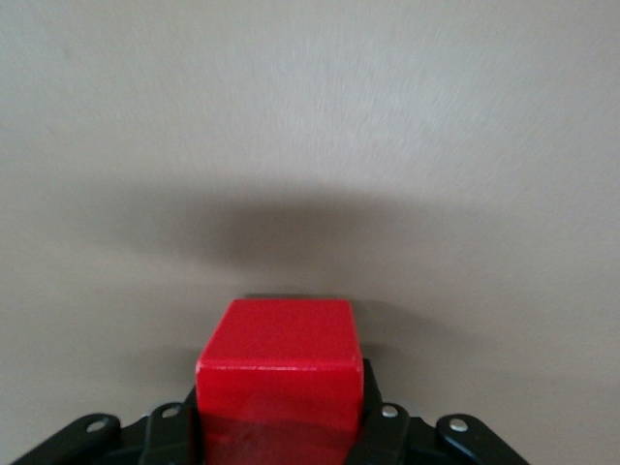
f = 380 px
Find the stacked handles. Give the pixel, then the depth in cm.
I can't spot any stacked handles.
Between the surface at (216, 30) and the red block, what's closest to the camera? Tell me briefly.
The red block.
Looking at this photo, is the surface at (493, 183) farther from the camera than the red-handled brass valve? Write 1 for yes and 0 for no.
I can't see the red-handled brass valve here.
